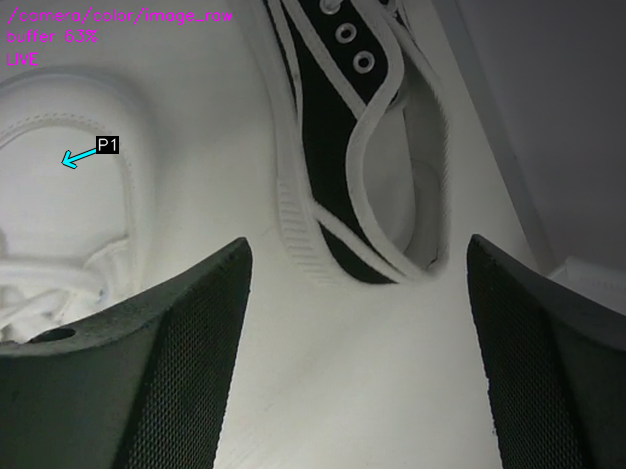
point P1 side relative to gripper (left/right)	left
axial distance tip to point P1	35 millimeters
